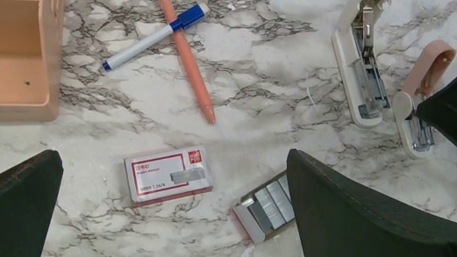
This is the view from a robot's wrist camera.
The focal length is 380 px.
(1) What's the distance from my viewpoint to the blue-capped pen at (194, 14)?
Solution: 349mm
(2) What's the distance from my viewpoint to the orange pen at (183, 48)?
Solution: 353mm
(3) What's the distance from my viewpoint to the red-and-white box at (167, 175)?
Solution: 310mm
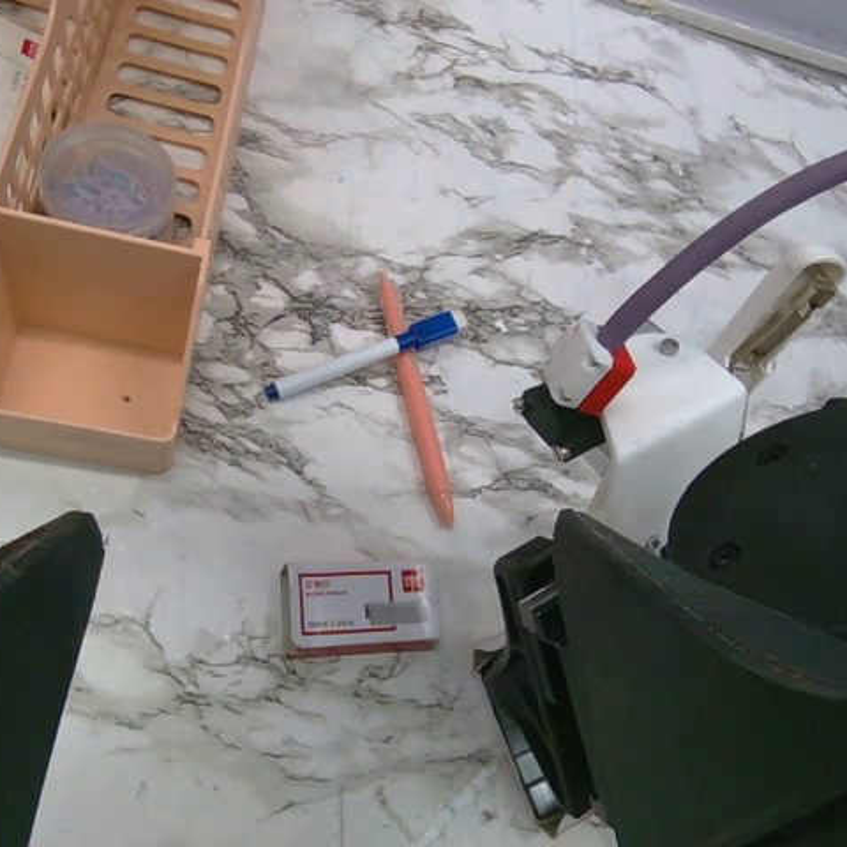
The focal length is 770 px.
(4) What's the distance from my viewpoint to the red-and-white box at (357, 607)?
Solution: 336mm
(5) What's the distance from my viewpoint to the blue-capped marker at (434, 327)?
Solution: 392mm
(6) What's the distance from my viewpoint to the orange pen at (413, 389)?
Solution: 392mm
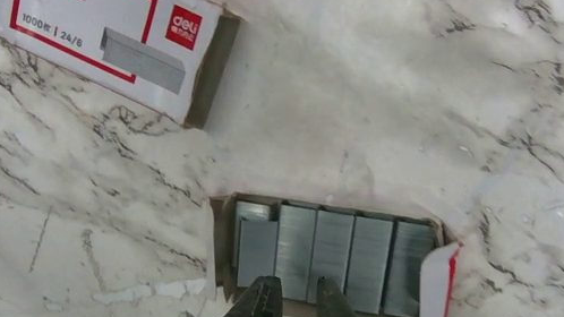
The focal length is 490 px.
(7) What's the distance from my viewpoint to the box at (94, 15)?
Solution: 146mm
